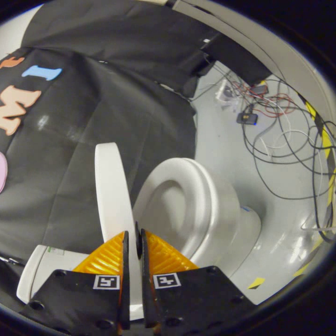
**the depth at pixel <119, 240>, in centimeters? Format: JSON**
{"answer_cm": 10.9}

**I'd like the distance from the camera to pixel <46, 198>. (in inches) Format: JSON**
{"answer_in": 20.5}

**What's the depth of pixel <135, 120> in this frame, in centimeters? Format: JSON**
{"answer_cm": 85.1}

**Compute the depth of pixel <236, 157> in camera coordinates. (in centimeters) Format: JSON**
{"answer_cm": 62.1}

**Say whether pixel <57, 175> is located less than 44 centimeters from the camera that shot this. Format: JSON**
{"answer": false}

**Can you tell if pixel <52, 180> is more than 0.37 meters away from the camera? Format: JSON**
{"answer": true}

